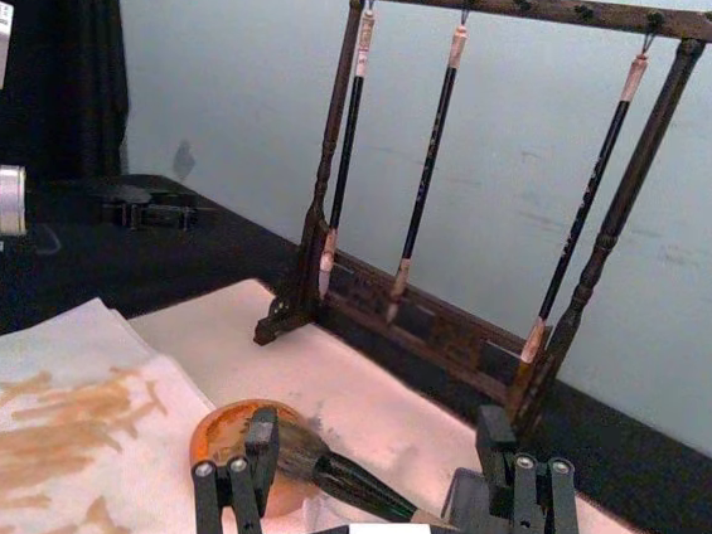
So how far away from us is the brush located at <335, 471> in this picture?
approx. 31.4 cm

Quick check: how far is point <74, 213> from the brush located at <335, 471>?
approx. 29.9 cm

More than 20 cm between the camera and point <248, 378>? (yes/no)
yes

Next: point <600, 477> or point <470, 297>, which is closer to the camera?
point <600, 477>

Compute the depth of point <296, 412> in camera coordinates.
approx. 40.0 cm

distance point <107, 285> and point <248, 378>
approx. 21.9 cm

Taking 20 cm as the threshold, is point <39, 374> beyond it from the camera? (yes/no)
yes

